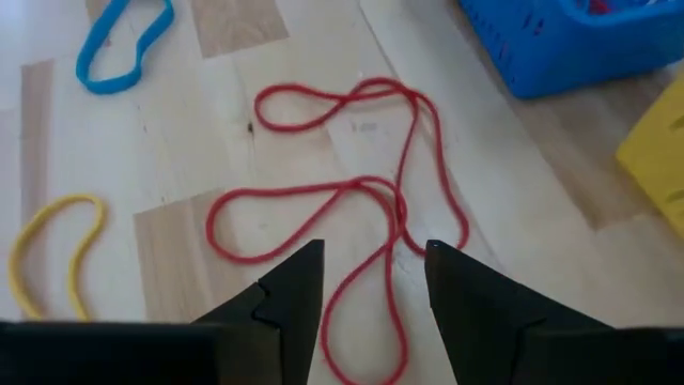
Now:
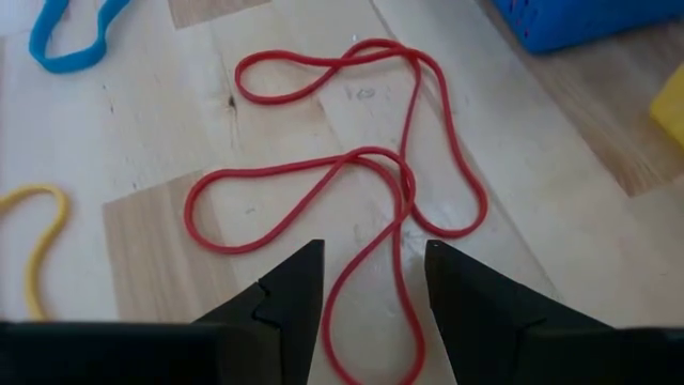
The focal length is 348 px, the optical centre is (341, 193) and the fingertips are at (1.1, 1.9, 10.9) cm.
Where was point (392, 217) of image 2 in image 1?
[386, 239]
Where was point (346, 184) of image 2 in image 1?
[348, 207]
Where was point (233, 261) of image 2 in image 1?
[246, 270]
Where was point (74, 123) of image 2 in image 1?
[111, 140]
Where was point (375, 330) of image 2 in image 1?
[367, 338]
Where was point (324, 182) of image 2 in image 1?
[329, 204]
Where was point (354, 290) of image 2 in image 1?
[350, 302]
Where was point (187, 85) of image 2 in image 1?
[212, 110]
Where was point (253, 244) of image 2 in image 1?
[265, 256]
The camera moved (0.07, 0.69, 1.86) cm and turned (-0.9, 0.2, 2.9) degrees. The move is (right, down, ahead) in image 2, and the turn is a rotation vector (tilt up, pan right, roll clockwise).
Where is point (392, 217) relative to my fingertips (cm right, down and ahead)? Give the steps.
Same point in image 1: (386, 239)
Lens distortion: small
Without the rotation = (386, 239) rotated by (0.9, -0.2, -2.9) degrees = (387, 231)
Shift in y = 231 - 217 = 14 px
Pixels from centre = 231 - 193 = 38 px
Depth = (focal length * move down - pixels from centre * move ahead) / shift = (348 * 0.69 - 38 * 1.86) / 14 = (240.12 - 70.68) / 14 = 169.44 / 14 = 12.1 cm
Right of the camera = (x - centre x) * depth / focal length = (392 - 341) * 12.1 / 348 = 1.8 cm
Down from the camera = (y - centre y) * depth / focal length = (217 - 193) * 12.1 / 348 = 0.8 cm
From the fingertips = (right, down, depth) - fingertips = (1.8, 0.8, 12.1) - (1.1, 1.9, 10.9) = (0.7, -1.1, 1.2) cm
Is that point where the fingertips would close? maybe
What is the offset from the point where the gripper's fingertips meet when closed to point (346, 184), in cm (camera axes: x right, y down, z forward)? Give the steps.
Same point in image 1: (348, 207)
Lens distortion: small
Without the rotation = (348, 207) rotated by (0.9, -0.2, -2.9) degrees = (347, 201)
Shift in y = 201 - 184 = 17 px
Pixels from centre = 201 - 193 = 8 px
Depth = (focal length * move down - pixels from centre * move ahead) / shift = (348 * 0.69 - 8 * 1.86) / 17 = (240.12 - 14.88) / 17 = 225.24 / 17 = 13.2 cm
Right of the camera = (x - centre x) * depth / focal length = (346 - 341) * 13.2 / 348 = 0.2 cm
Down from the camera = (y - centre y) * depth / focal length = (184 - 193) * 13.2 / 348 = -0.3 cm
From the fingertips = (right, down, depth) - fingertips = (0.2, -0.3, 13.2) - (1.1, 1.9, 10.9) = (-0.9, -2.2, 2.3) cm
Is that point where the fingertips would close? no
